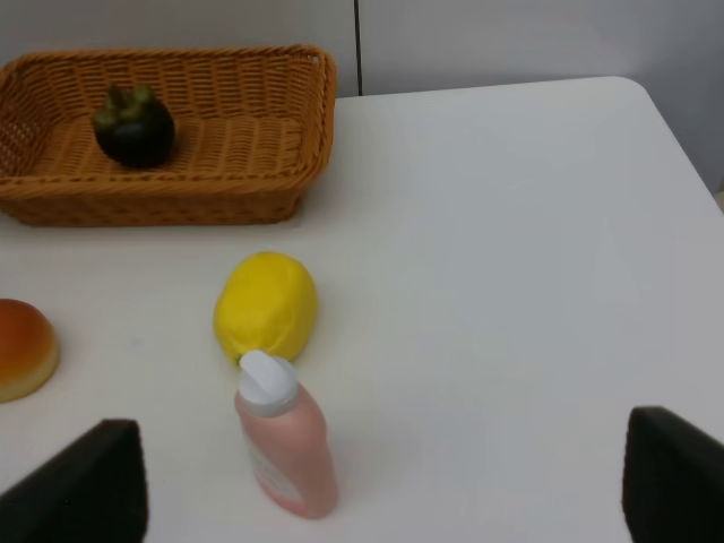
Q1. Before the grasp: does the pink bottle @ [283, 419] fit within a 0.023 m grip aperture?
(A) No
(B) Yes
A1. A

